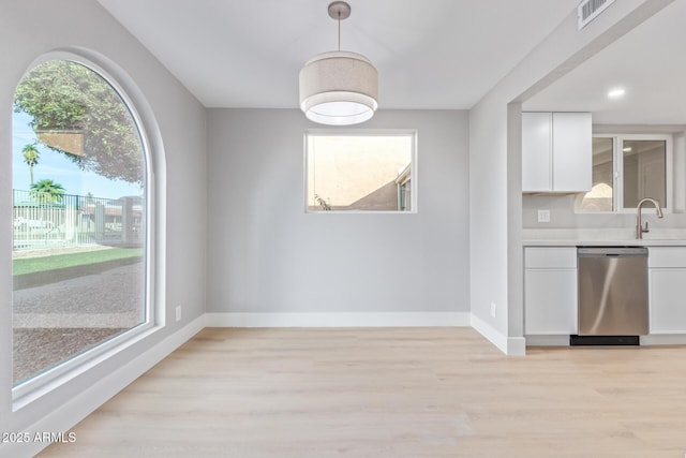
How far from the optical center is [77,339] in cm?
212

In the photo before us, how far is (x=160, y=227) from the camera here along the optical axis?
116 inches

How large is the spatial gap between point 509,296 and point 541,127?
187 centimetres

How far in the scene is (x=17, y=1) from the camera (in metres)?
1.59

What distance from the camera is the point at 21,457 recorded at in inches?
62.0

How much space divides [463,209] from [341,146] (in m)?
1.57

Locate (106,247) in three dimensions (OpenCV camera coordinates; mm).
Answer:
(-1634, 126, 2422)

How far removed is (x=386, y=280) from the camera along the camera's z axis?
3.93 m

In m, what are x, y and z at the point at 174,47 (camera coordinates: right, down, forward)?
(-1.25, -1.34, 2.59)

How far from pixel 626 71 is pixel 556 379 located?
251 centimetres

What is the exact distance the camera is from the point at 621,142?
4164 mm

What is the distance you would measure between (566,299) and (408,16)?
2.75 m

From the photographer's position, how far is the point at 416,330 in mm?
3770

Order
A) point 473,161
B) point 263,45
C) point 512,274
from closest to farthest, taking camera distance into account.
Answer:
point 263,45 < point 512,274 < point 473,161

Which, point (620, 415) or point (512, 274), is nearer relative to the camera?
point (620, 415)

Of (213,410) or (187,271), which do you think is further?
(187,271)

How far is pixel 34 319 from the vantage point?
5.90 feet

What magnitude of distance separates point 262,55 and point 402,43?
1064mm

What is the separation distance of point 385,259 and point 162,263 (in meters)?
2.23

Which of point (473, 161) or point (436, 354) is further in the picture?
point (473, 161)

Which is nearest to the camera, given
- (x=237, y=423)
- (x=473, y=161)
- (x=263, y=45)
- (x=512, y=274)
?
(x=237, y=423)

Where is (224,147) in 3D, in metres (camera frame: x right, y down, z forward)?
(-1.32, -0.91, 3.90)

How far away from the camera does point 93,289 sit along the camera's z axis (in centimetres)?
229
